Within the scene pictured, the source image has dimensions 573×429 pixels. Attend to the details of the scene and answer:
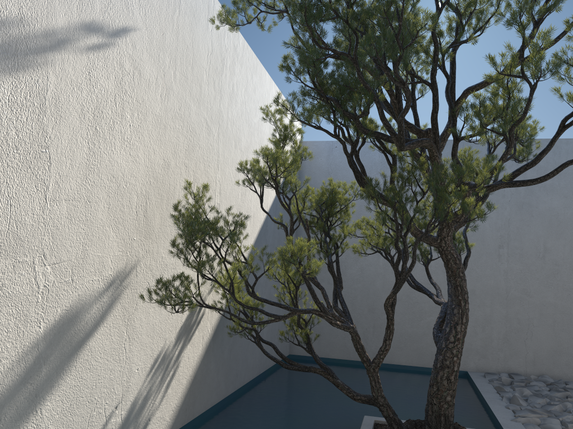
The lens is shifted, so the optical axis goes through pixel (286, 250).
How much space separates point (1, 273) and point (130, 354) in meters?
0.99

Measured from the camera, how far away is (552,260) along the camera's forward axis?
5.65m

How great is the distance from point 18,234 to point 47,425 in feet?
2.64

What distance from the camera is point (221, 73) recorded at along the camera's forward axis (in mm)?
3705

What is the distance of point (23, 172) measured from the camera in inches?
73.0

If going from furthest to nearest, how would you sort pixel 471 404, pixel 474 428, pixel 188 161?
pixel 471 404 > pixel 474 428 > pixel 188 161

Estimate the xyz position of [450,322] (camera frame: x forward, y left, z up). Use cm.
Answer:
(308, -102, -45)

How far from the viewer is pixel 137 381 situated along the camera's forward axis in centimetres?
271

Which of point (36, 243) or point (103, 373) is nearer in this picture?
point (36, 243)

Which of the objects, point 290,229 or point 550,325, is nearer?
point 290,229

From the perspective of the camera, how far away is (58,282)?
2063mm

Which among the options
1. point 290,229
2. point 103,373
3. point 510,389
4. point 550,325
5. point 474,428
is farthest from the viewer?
point 550,325

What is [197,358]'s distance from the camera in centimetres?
349

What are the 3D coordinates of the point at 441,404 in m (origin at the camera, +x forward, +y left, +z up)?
(3.00, -0.94, -0.94)

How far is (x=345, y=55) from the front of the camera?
2.28 m

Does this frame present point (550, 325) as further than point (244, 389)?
Yes

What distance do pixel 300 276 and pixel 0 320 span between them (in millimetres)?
1984

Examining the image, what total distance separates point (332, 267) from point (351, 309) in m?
2.75

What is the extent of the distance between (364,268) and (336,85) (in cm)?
387

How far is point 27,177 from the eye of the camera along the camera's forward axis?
187 centimetres

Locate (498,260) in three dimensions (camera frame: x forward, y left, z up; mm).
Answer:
(5785, -2475, -113)

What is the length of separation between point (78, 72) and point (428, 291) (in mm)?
2596

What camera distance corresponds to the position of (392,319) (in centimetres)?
306
